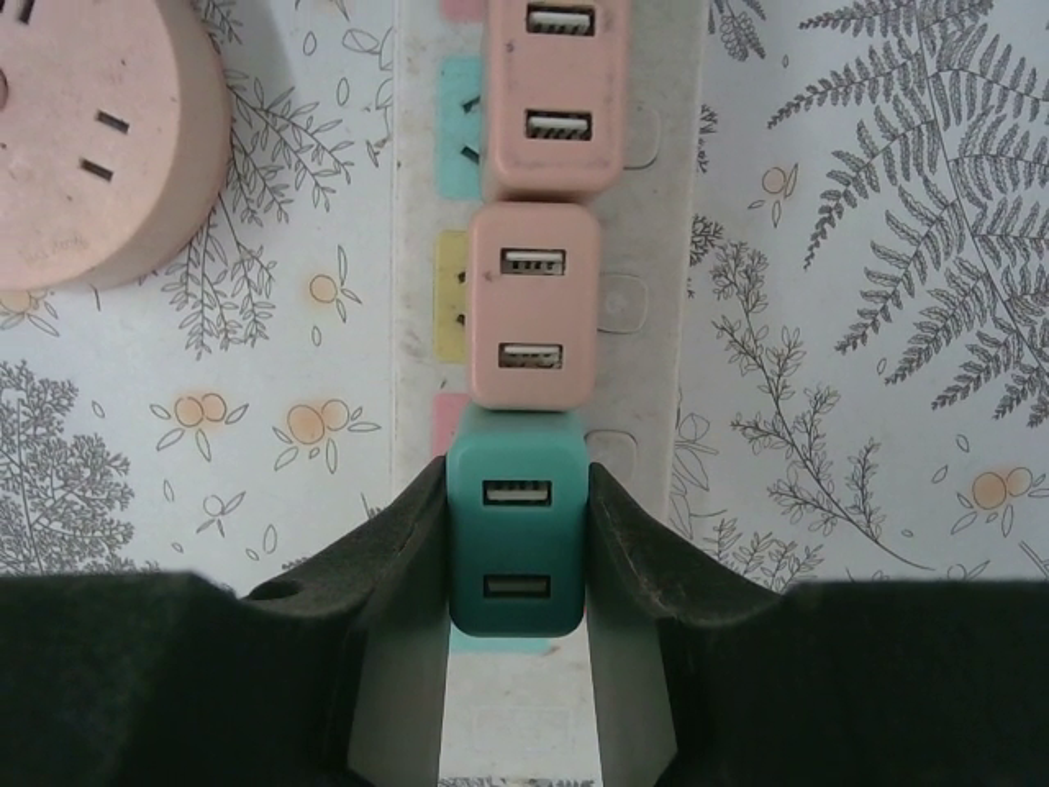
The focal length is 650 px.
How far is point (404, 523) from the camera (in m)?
0.10
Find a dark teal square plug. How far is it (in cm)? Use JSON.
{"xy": [517, 558], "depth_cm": 11.7}
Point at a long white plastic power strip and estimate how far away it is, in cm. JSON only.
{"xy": [656, 246], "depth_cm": 15.7}
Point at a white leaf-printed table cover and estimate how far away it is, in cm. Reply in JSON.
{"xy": [853, 246], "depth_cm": 19.7}
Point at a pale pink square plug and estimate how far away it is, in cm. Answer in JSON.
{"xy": [533, 304], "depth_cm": 11.9}
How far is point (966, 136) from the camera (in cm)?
19.1
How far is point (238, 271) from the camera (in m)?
0.20
